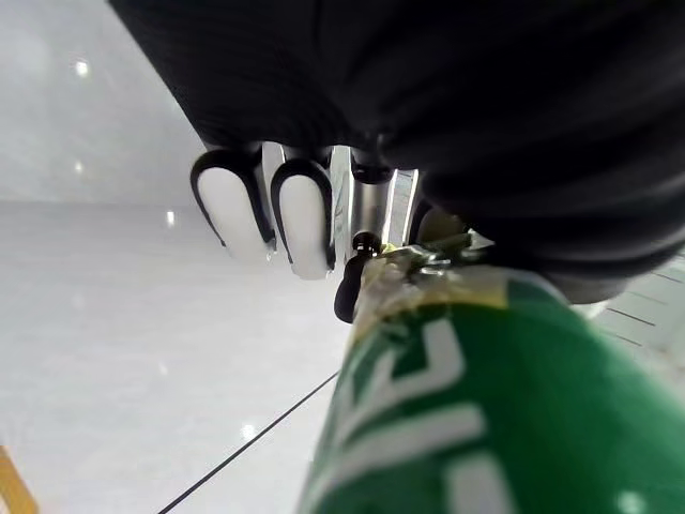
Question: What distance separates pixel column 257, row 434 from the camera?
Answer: 19.0 inches

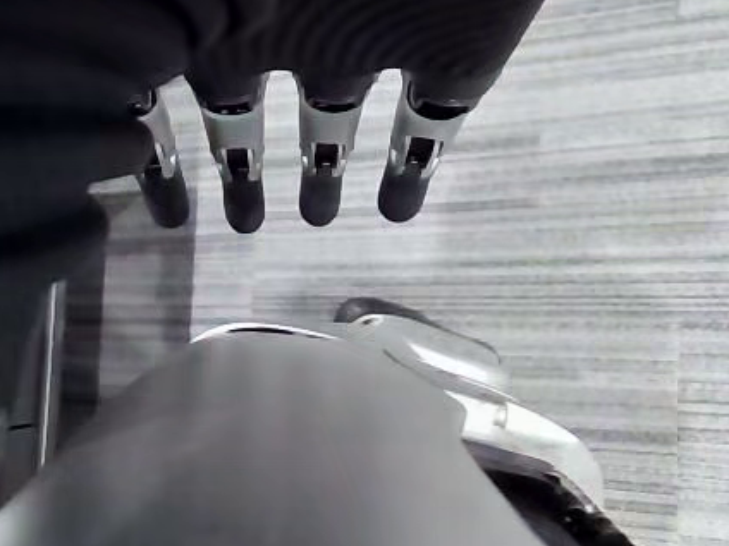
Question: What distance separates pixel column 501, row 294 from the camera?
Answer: 22.9 inches

